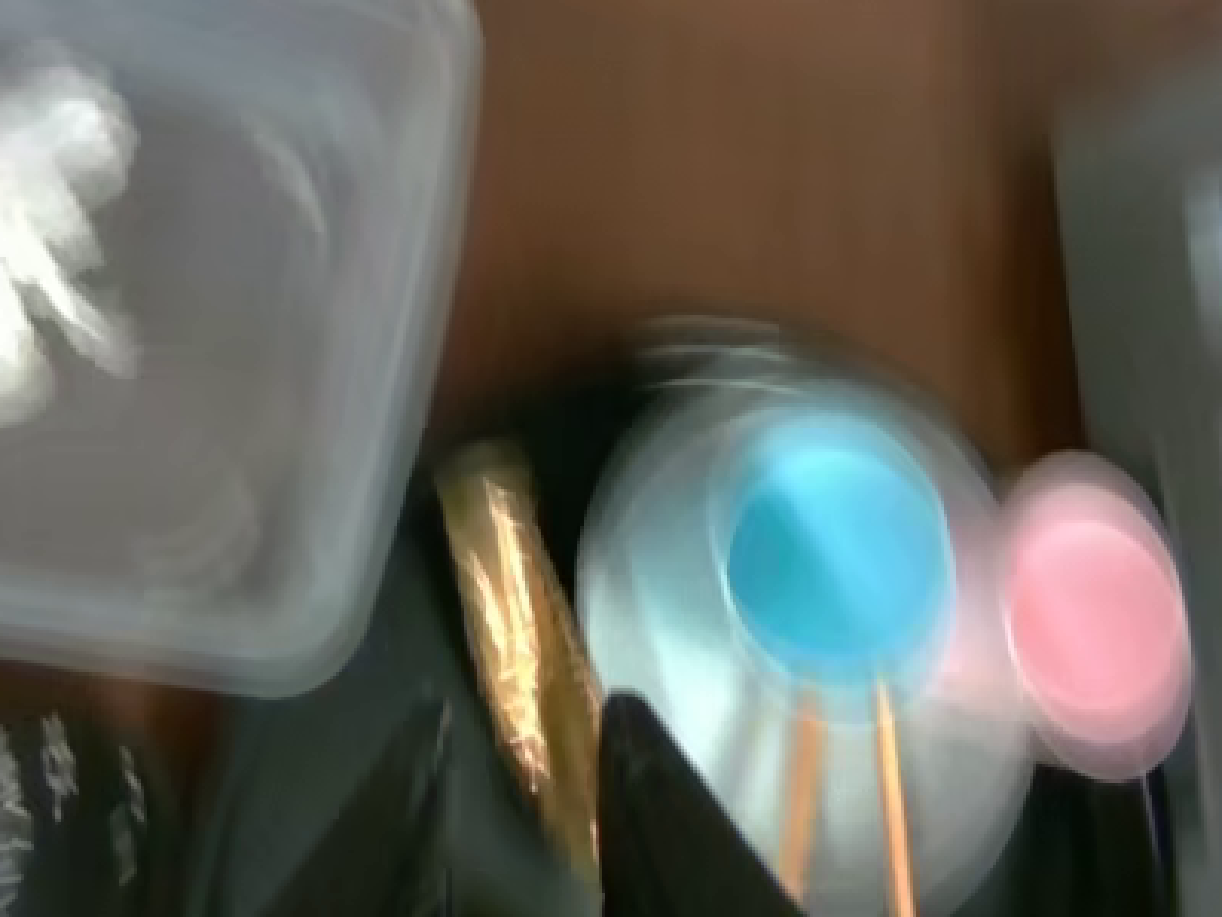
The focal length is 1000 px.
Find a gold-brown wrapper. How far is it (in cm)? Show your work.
Pixel: (539, 680)
Edge pixels: (482, 685), (580, 652)
Apparent size = √((580 - 482)² + (685 - 652)²) = 103 px
Real size ≈ 3.4 cm
Distance = focal length × real size / apparent size = 1000 × 3.4 / 103 = 33.0 cm
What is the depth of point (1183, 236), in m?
0.412
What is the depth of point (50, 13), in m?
0.313
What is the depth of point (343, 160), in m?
0.347
